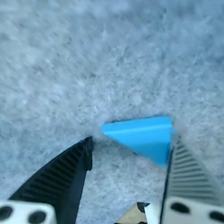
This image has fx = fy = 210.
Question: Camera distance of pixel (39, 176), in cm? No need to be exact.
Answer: 9 centimetres

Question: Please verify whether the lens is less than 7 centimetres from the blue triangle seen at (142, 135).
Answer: no

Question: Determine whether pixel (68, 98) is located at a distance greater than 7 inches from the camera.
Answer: no

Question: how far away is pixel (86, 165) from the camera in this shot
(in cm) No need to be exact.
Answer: 12 centimetres

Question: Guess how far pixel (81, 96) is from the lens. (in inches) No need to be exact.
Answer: 4 inches

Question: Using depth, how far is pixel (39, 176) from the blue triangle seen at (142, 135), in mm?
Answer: 53 millimetres

